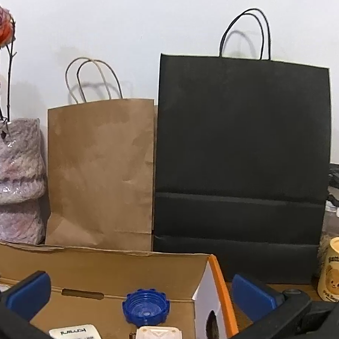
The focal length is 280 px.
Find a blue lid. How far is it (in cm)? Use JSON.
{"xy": [145, 306], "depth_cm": 29.6}
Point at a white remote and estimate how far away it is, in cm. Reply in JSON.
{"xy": [76, 336], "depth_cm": 23.6}
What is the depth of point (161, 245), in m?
0.40
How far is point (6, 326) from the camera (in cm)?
6.5
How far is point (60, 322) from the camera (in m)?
0.29
